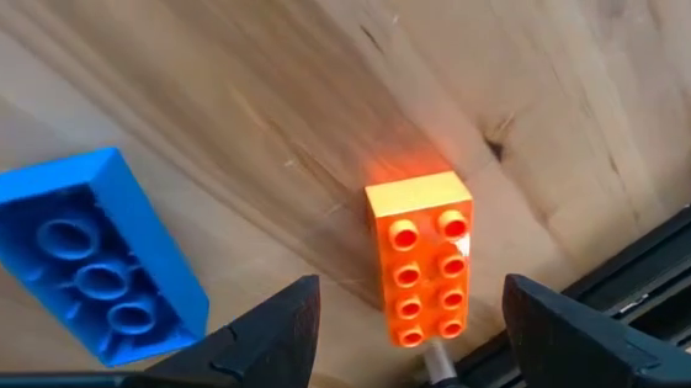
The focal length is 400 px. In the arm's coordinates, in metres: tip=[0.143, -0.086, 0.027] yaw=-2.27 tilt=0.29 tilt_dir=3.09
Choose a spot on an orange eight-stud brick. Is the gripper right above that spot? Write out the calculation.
Orange eight-stud brick: at (423, 274)
Going straight down, the gripper lands at: (402, 247)
Gap right in the picture ≈ 0.008 m
Gap up in the picture ≈ -0.013 m
Picture right, in the arm's axes = (cos(yaw), sin(yaw)) = (cos(-2.27), sin(-2.27)) = (-0.644, -0.765)
Picture up, in the arm's axes = (-sin(yaw), cos(yaw)) = (0.765, -0.644)
Move = gap right × picture right + gap up × picture up = 0.008 × (-0.644, -0.765) + (-0.013) × (0.765, -0.644) = (-0.015, 0.002) m
Target = tip + move = (0.143, -0.086) + (-0.015, 0.002) = (0.128, -0.084) m
Distance to move = √((-0.015)² + 0.002²) = 0.015 m
Lined up (within 0.02 m)? 0.015 < 0.02, so yes
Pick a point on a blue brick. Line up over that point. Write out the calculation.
Blue brick: at (94, 251)
Going straight down, the gripper lands at: (402, 247)
Gap right in the picture ≈ -0.086 m
Gap up in the picture ≈ 0.009 m
Picture right, in the arm's axes = (cos(yaw), sin(yaw)) = (cos(-2.27), sin(-2.27)) = (-0.644, -0.765)
Picture up, in the arm's axes = (-sin(yaw), cos(yaw)) = (0.765, -0.644)
Move = gap right × picture right + gap up × picture up = -0.086 × (-0.644, -0.765) + 0.009 × (0.765, -0.644) = (0.062, 0.060) m
Target = tip + move = (0.143, -0.086) + (0.062, 0.060) = (0.205, -0.026) m
Distance to move = √(0.062² + 0.060²) = 0.086 m
Already lined up (within 0.02 m)? 0.086 ≥ 0.02, so no
